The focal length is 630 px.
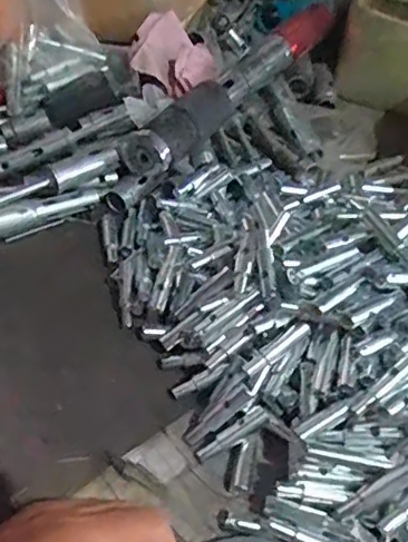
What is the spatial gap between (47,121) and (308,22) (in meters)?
0.28

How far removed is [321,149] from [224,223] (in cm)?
16.0

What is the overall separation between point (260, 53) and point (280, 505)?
0.41 m

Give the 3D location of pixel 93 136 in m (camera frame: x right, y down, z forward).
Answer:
(-0.095, -0.115, 0.537)

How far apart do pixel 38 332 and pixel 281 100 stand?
33.9 cm

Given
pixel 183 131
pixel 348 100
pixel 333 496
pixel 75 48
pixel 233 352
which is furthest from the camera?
pixel 348 100

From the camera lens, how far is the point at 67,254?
475 mm

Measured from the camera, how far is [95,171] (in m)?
0.52

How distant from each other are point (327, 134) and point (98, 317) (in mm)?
301

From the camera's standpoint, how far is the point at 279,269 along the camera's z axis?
0.43 meters

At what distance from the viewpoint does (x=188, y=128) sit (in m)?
0.51

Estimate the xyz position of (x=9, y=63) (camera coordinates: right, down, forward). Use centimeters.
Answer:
(-16.6, -17.7, 53.4)

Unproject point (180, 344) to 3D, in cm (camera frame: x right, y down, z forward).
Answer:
(-1.7, 5.1, 43.0)

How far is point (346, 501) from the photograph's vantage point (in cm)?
36.6

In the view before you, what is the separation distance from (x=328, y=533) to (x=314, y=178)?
29.8 cm

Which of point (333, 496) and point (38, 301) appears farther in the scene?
point (38, 301)

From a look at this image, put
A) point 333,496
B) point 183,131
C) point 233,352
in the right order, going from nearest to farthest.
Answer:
point 333,496 → point 233,352 → point 183,131

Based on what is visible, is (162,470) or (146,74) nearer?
(162,470)

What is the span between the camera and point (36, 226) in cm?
49.1

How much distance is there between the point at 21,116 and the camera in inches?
21.54

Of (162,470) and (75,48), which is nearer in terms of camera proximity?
(162,470)

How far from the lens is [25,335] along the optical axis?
1.405 feet

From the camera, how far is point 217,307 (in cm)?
42.2
